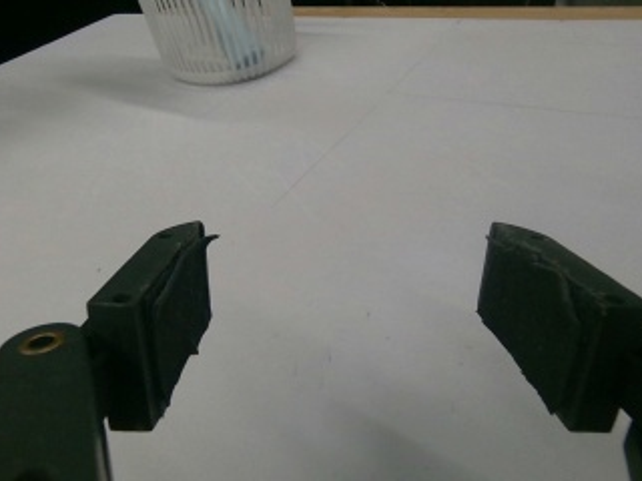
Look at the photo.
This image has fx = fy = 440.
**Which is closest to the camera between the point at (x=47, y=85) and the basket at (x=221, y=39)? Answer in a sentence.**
For the point at (x=47, y=85) versus the basket at (x=221, y=39), closer to the camera is the basket at (x=221, y=39).

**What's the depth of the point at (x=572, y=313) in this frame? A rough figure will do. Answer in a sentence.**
The depth of the point at (x=572, y=313) is 73 millimetres.

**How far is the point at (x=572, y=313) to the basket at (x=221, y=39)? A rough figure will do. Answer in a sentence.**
Between the point at (x=572, y=313) and the basket at (x=221, y=39), the distance is 325 millimetres.

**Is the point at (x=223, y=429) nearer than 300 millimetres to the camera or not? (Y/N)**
Y

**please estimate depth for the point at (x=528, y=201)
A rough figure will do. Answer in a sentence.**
From the viewpoint of this photo, the point at (x=528, y=201) is 198 millimetres away.

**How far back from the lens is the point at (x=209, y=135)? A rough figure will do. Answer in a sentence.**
The point at (x=209, y=135) is at a depth of 291 millimetres.

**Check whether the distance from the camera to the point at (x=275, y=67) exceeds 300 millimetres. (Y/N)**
Y

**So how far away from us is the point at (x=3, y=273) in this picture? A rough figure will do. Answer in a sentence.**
Relative to the camera, the point at (x=3, y=273) sits at a depth of 215 millimetres.

